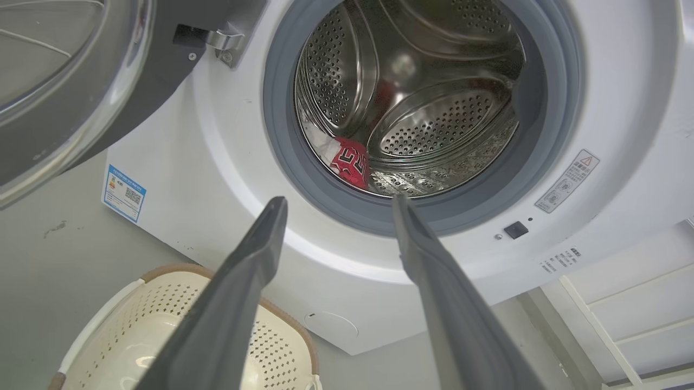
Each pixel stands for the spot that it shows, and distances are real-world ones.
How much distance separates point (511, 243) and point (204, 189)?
1.473ft

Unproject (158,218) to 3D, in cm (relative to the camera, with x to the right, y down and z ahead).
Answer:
(-32.7, 5.3, 46.7)

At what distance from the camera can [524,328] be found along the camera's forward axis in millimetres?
1277

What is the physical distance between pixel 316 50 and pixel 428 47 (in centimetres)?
26.5

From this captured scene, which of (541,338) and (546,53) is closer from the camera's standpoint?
(546,53)

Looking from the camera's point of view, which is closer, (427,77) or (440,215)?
(440,215)

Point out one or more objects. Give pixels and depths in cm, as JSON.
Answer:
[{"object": "jersey", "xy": [351, 162], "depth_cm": 54.2}]

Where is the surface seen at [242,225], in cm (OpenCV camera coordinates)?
(-16.3, 6.0, 42.8)

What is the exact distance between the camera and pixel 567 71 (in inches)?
9.60

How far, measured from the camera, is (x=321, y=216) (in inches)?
16.29

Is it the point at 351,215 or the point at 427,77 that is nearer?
the point at 351,215

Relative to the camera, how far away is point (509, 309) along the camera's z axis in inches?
49.95

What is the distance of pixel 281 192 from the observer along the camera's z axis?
1.322 feet

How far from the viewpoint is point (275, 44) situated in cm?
28.6

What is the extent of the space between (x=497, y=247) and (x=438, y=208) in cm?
9.7

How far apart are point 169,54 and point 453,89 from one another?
606mm

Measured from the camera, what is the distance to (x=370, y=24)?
0.59 metres

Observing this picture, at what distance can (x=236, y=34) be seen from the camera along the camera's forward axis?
0.28 metres
